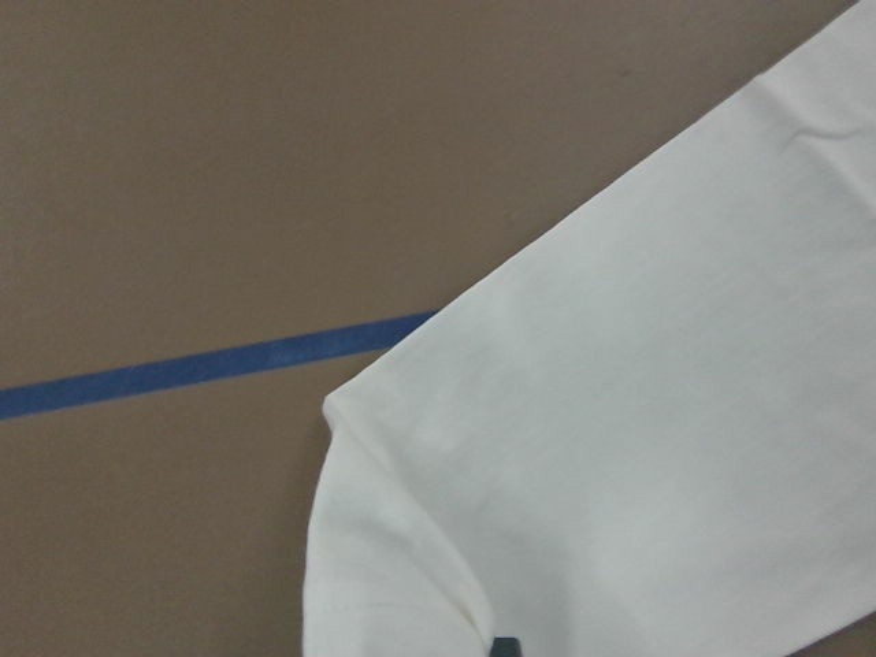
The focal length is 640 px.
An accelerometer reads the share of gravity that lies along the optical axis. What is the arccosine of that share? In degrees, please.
10
